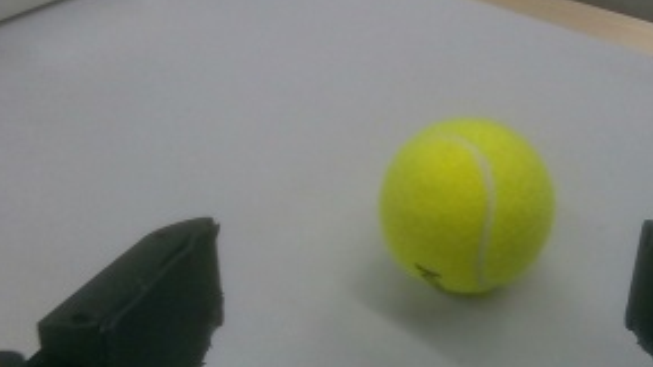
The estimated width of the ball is 6.4 cm.
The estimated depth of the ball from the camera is 16.7 cm.
